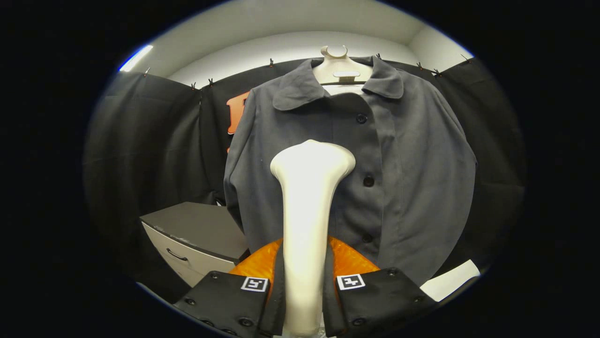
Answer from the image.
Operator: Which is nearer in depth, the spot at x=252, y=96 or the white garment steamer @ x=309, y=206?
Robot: white garment steamer @ x=309, y=206
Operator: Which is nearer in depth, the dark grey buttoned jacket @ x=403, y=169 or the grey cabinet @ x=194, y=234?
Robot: dark grey buttoned jacket
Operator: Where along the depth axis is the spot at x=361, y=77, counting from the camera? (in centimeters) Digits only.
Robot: 19.8
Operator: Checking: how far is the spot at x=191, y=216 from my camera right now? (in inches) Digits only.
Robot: 16.0
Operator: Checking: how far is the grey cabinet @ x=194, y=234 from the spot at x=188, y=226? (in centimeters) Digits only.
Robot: 7.5
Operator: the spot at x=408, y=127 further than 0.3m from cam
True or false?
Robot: false
